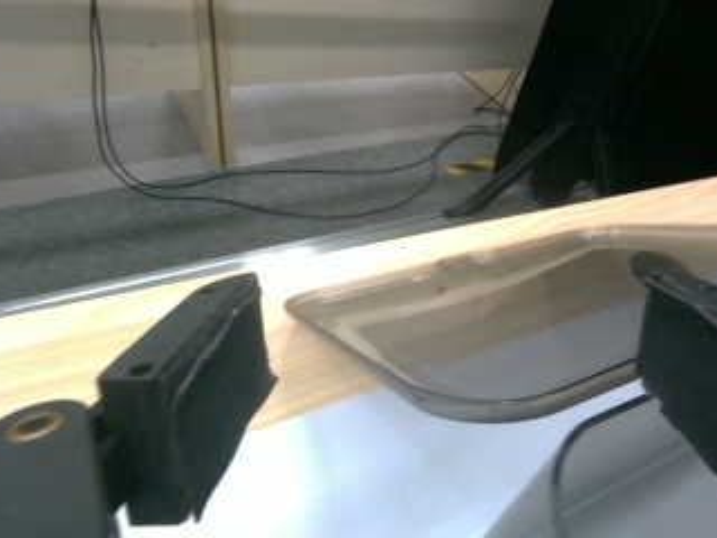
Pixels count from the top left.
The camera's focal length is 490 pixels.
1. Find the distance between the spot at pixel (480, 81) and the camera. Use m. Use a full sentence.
The spot at pixel (480, 81) is at a depth of 1.940 m.
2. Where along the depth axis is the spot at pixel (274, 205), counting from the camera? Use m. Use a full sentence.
The spot at pixel (274, 205) has a depth from the camera of 1.339 m.
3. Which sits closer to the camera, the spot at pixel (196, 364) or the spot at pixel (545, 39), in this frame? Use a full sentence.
Between the spot at pixel (196, 364) and the spot at pixel (545, 39), the one more in the foreground is the spot at pixel (196, 364).
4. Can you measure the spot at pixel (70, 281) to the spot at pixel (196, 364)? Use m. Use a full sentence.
From the spot at pixel (70, 281) to the spot at pixel (196, 364) it is 1.177 m.
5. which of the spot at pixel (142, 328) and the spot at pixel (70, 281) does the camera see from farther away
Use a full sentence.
In terms of distance to the camera, between the spot at pixel (142, 328) and the spot at pixel (70, 281) the larger belongs to the spot at pixel (70, 281).
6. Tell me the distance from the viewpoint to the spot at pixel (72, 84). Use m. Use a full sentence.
The spot at pixel (72, 84) appears at a camera distance of 1.083 m.
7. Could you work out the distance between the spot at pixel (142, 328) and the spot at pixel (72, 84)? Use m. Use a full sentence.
A straight line from the spot at pixel (142, 328) to the spot at pixel (72, 84) would be 1.068 m long.
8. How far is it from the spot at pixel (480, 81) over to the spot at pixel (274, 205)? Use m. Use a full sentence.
The segment joining the spot at pixel (480, 81) and the spot at pixel (274, 205) has a length of 1.109 m.
